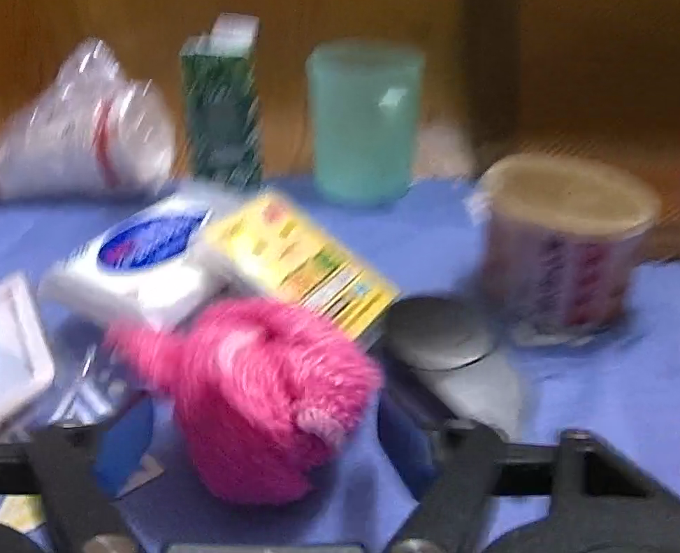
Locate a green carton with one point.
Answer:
(221,106)

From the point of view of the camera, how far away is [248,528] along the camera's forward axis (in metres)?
0.146

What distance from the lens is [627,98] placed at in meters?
0.366

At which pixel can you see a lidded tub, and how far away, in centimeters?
(563, 240), 19.8 centimeters

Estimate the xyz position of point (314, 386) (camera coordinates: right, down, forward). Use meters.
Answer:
(-0.006, 0.027, 0.127)

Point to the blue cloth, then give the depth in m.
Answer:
(590,386), 0.188 m

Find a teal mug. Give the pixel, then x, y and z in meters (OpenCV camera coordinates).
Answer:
(363, 121), at (0.016, -0.098, 0.322)

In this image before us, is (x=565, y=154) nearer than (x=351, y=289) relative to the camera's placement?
No

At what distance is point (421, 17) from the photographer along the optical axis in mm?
391

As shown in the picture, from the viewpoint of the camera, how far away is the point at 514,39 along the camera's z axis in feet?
1.192

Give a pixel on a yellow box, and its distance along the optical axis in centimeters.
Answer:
[304,261], 22.7 centimeters

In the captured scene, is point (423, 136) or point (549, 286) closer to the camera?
point (549, 286)

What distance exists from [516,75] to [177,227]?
0.952ft

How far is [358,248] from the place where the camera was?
296 millimetres

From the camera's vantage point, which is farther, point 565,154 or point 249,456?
point 565,154

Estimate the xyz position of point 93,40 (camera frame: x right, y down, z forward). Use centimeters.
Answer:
(-22.4, -22.5, 41.4)

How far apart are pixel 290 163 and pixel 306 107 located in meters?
0.057

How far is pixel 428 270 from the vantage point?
0.271 m

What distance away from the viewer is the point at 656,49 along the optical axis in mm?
343

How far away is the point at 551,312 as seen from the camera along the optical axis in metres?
0.214

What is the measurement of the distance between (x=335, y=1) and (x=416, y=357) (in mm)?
325

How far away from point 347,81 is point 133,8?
9.28 inches

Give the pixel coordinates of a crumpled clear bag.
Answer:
(87, 135)
